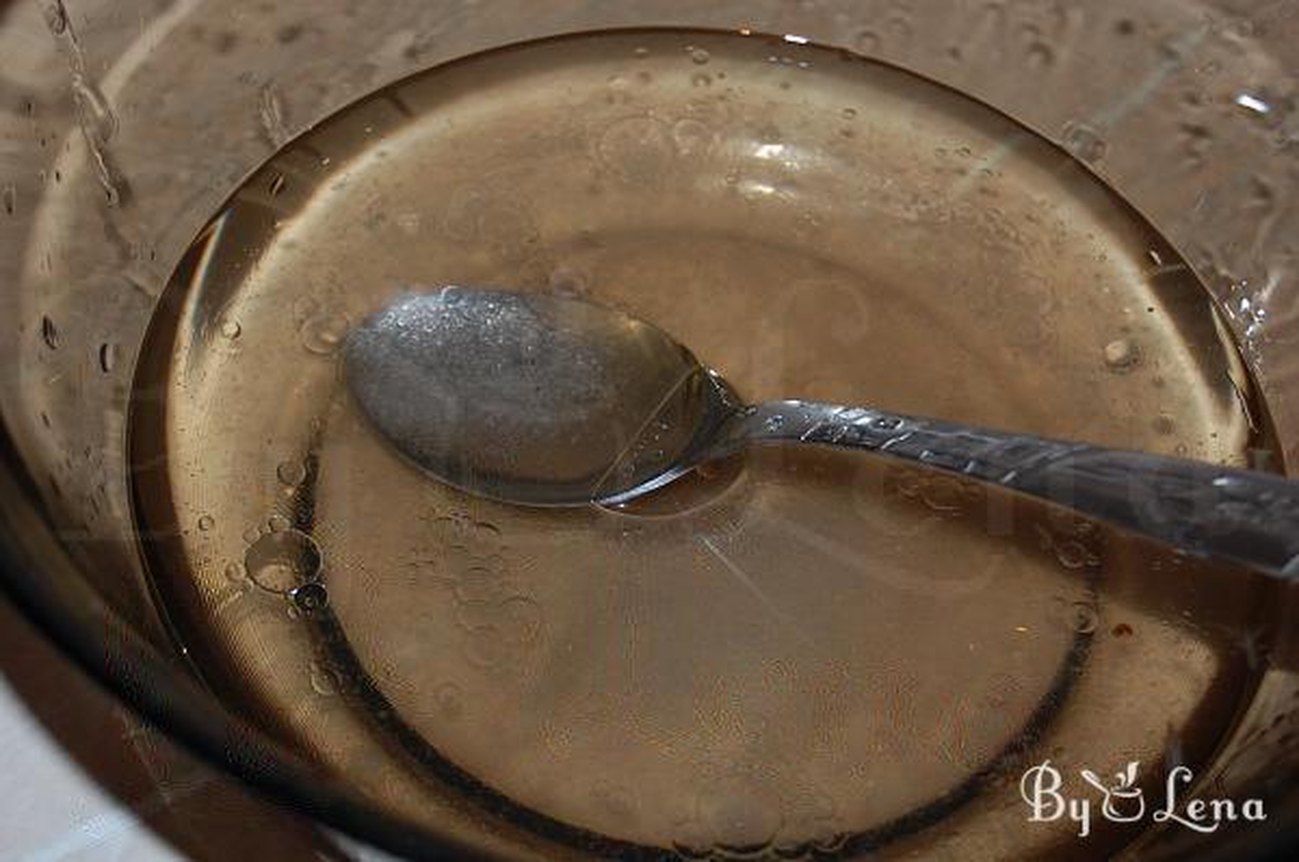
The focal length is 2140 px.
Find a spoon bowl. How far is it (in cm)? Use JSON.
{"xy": [531, 397], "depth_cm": 34.4}
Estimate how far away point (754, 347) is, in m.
0.36
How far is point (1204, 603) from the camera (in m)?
0.34
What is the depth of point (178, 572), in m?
0.33
